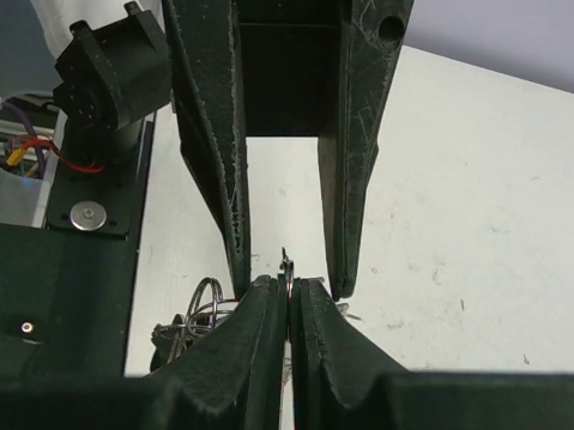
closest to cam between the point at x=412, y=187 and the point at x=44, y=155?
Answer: Of the point at x=412, y=187 and the point at x=44, y=155, the lower depth value goes to the point at x=44, y=155.
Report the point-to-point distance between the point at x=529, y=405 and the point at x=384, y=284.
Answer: The segment joining the point at x=529, y=405 and the point at x=384, y=284 has a length of 0.522 m.
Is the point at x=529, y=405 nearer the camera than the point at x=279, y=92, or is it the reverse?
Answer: Between the point at x=529, y=405 and the point at x=279, y=92, the one that comes first in depth is the point at x=529, y=405.
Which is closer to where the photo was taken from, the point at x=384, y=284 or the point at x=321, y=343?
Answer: Of the point at x=384, y=284 and the point at x=321, y=343, nearest the camera position is the point at x=321, y=343.
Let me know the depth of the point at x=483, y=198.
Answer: The point at x=483, y=198 is at a depth of 0.656 m.
